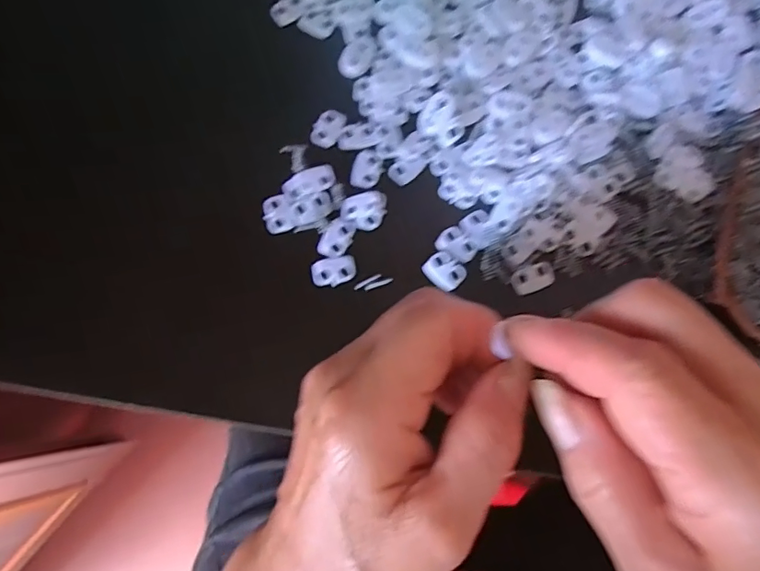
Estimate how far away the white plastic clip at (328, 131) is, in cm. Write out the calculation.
Endpoints: (337, 111), (318, 146)
True size ≈ 2.1 cm
Size in pixels = √((337 − 318)² + (146 − 111)²) = 40 px
Focal length ≈ 520 px
Depth = focal length × true size ÷ size in pixels = 520 × 2.1 ÷ 40 = 27.3 cm
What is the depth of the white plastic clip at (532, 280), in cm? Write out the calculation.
Endpoints: (512, 286), (553, 270)
True size ≈ 2.1 cm
Size in pixels = √((553 − 512)² + (286 − 270)²) = 44 px
Depth = focal length × true size ÷ size in pixels = 520 × 2.1 ÷ 44 = 24.8 cm
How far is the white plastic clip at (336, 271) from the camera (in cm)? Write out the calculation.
Endpoints: (311, 275), (356, 269)
True size ≈ 2.2 cm
Size in pixels = √((356 − 311)² + (275 − 269)²) = 45 px
Depth = focal length × true size ÷ size in pixels = 520 × 2.2 ÷ 45 = 25.4 cm
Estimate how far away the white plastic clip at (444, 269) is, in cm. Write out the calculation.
Endpoints: (429, 257), (459, 285)
True size ≈ 2.0 cm
Size in pixels = √((459 − 429)² + (285 − 257)²) = 41 px
Depth = focal length × true size ÷ size in pixels = 520 × 2.0 ÷ 41 = 25.4 cm
